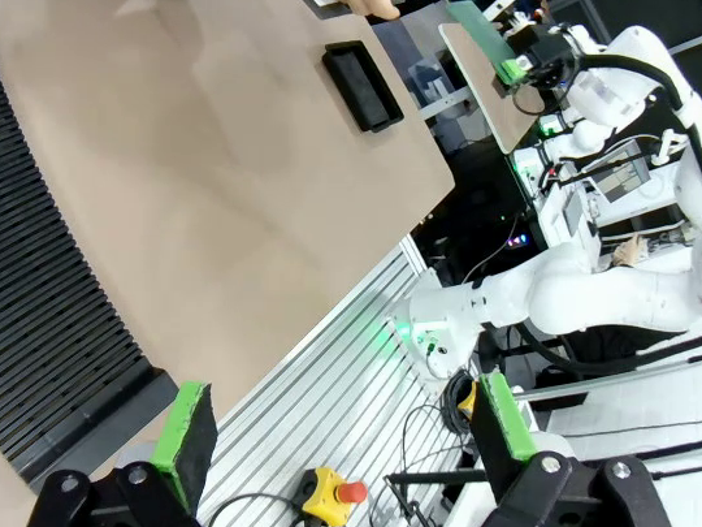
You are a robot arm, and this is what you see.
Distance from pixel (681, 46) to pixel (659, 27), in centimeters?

28.0 cm.

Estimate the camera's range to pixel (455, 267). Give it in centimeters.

256.3 cm.

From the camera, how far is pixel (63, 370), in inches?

14.4 in.

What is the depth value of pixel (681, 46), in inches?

132.4 in.

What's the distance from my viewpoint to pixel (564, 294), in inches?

31.1 in.

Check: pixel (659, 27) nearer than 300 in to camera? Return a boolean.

True

